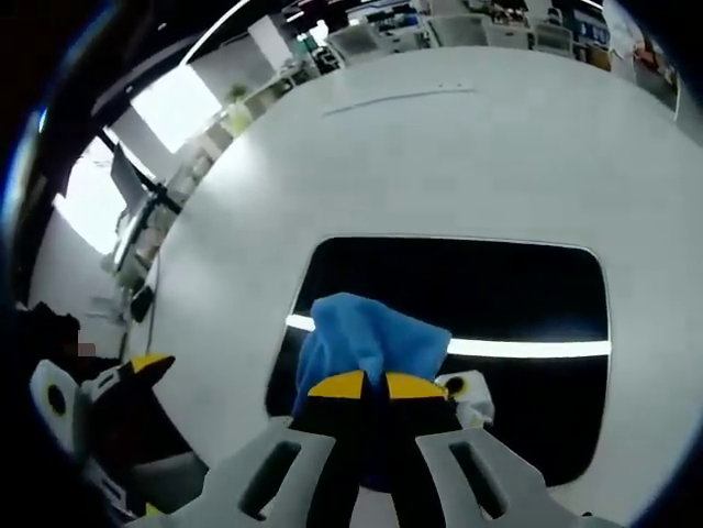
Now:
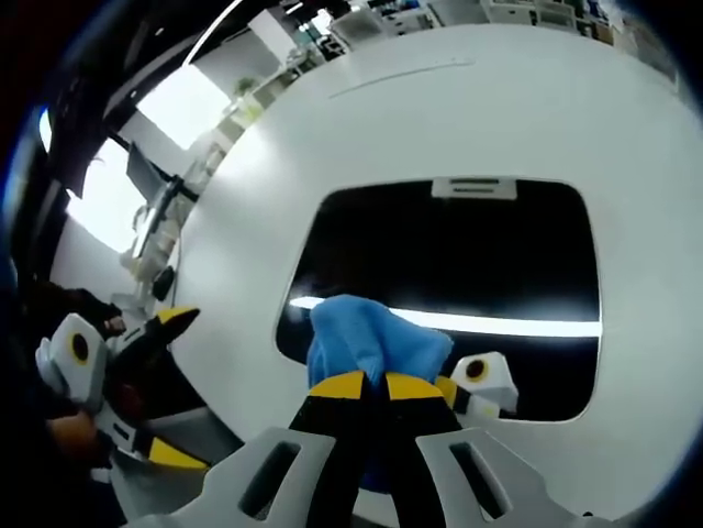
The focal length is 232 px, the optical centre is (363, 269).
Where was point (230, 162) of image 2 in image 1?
[216, 173]
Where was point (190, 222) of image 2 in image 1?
[171, 238]
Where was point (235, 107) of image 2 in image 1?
[225, 113]
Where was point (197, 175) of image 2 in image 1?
[182, 181]
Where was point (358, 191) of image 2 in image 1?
[360, 234]
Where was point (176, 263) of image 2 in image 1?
[154, 283]
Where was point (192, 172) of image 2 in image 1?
[178, 178]
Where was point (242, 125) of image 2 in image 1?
[231, 134]
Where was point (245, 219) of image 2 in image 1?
[228, 246]
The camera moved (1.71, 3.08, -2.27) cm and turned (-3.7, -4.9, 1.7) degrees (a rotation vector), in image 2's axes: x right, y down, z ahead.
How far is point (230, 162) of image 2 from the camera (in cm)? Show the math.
Same point in image 1: (216, 173)
Lens distortion: too large to triangulate
Depth ~ 54.6 cm
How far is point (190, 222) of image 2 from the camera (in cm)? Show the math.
Same point in image 1: (171, 238)
Lens distortion: too large to triangulate
Depth ~ 49.8 cm
